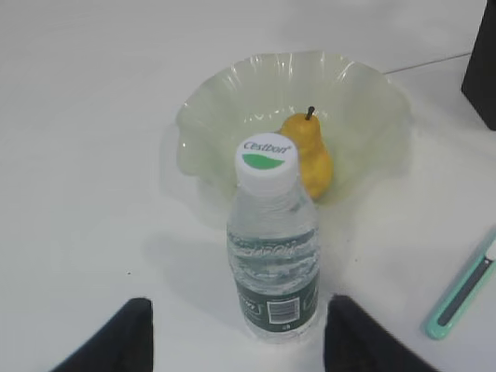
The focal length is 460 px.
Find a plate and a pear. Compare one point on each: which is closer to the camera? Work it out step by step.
Plate: at (212, 111), depth ≈ 47.3 cm
Pear: at (309, 159), depth ≈ 38.8 cm
Depths: 38.8 < 47.3
Closer to the camera: pear
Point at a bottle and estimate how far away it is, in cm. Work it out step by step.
Pixel: (271, 253)
Opposite edges: (227, 237), (318, 237)
Apparent size = 318 - 227 = 91 px
Real size ≈ 5.4 cm
Depth = focal length * real size / apparent size = 460 * 5.4 / 91 = 27.3 cm
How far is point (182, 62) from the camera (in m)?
0.609
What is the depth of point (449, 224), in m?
0.399
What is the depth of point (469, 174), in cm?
43.0
